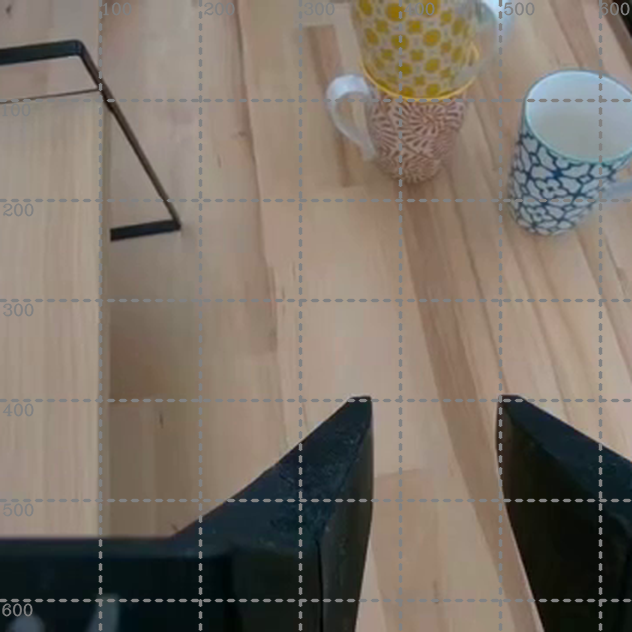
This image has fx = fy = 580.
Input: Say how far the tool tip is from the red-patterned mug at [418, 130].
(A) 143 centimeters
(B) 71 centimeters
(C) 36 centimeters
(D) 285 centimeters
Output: (C) 36 centimeters
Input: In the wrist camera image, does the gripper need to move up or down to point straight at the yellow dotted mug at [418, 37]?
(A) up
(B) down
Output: (A) up
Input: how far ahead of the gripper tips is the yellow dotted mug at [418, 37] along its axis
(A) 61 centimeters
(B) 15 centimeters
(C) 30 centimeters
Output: (C) 30 centimeters
